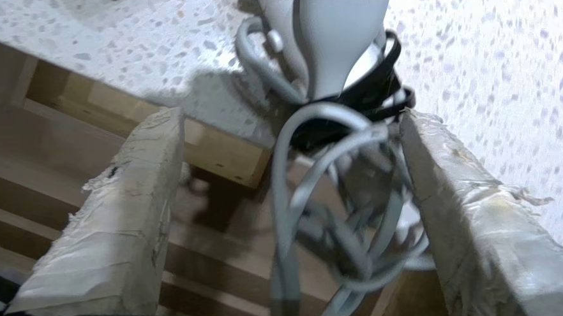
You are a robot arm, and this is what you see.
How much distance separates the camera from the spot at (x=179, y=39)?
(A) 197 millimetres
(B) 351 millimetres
(A)
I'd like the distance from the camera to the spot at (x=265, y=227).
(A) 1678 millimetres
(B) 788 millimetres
(B)
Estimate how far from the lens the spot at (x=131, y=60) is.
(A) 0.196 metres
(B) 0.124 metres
(A)
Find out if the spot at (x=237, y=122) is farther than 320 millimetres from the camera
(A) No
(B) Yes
(A)
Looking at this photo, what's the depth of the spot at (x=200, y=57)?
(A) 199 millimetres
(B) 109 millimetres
(A)
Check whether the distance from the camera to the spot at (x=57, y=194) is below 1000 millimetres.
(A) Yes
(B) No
(A)
